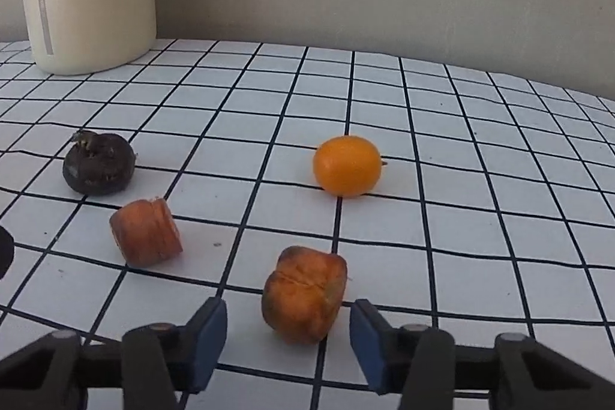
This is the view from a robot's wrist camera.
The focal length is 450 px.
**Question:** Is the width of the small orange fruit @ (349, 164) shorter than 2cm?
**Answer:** no

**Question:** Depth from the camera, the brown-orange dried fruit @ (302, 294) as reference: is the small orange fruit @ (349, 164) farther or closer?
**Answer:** farther

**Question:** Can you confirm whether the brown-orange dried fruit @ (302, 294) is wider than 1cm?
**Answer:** yes

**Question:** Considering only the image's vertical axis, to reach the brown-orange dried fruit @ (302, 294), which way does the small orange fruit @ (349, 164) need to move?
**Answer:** down

